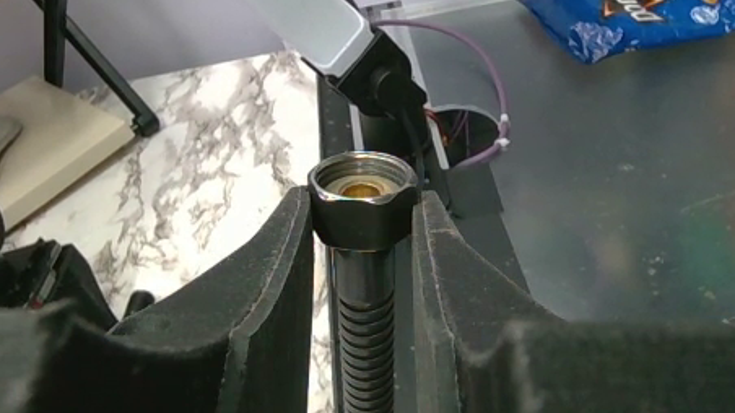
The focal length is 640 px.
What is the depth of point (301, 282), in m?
0.11
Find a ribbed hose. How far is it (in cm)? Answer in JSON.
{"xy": [366, 327], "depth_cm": 15.0}
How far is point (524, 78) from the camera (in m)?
0.71
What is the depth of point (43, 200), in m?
0.65
